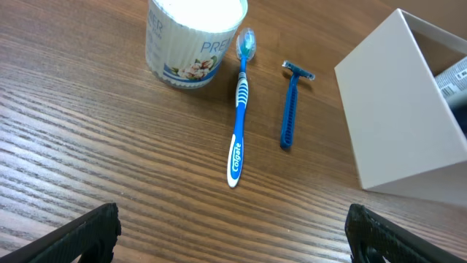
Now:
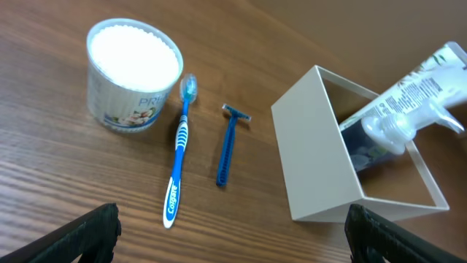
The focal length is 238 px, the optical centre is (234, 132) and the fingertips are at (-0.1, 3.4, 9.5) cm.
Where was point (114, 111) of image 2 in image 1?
[174, 60]
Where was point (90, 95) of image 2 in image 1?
[149, 45]
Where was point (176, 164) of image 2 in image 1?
[238, 121]
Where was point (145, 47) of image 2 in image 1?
out of view
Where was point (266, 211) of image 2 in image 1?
[334, 177]
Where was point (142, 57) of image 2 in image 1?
out of view
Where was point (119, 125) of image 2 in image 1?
[178, 78]
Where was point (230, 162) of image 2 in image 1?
[294, 123]
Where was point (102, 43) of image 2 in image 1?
out of view
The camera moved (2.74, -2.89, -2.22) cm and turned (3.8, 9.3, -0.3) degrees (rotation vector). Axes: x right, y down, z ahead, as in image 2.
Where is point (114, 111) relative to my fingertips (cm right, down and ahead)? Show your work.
Same point in image 1: (174, 60)
Lens distortion: small
With the camera's turn undone = (174, 60) rotated by (-3.8, -9.3, 0.3) degrees = (133, 73)
Disparity in y = 73 - 111 = -38 px
Pixels from centre = 73 - 132 = -59 px
Depth = (focal length * move down - pixels from centre * move ahead) / disparity = (238 * (-2.89) - (-59) * (-2.22)) / (-38) = (-687.82 - 130.98) / (-38) = -818.8 / (-38) = 21.5 cm
Right of the camera = (x - centre x) * depth / focal length = (114 - 234) * 21.5 / 238 = -10.8 cm
Down from the camera = (y - centre y) * depth / focal length = (111 - 132) * 21.5 / 238 = -1.9 cm
Offset = (right, down, depth) - fingertips = (-10.8, -1.9, 21.5) - (-0.1, 3.4, 9.5) = (-10.7, -5.3, 12.0) cm
Between the fingers? no
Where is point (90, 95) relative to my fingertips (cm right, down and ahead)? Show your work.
Same point in image 1: (149, 45)
Lens distortion: small
With the camera's turn undone = (149, 45) rotated by (-3.8, -9.3, 0.3) degrees = (105, 56)
Disparity in y = 56 - 95 = -39 px
Pixels from centre = 56 - 132 = -76 px
Depth = (focal length * move down - pixels from centre * move ahead) / disparity = (238 * (-2.89) - (-76) * (-2.22)) / (-39) = (-687.82 - 168.72) / (-39) = -856.54 / (-39) = 22.0 cm
Right of the camera ≈ -13.5 cm
Down from the camera ≈ -3.4 cm
Offset = (right, down, depth) - fingertips = (-13.5, -3.4, 22.0) - (-0.1, 3.4, 9.5) = (-13.4, -6.8, 12.5) cm
Between the fingers? no
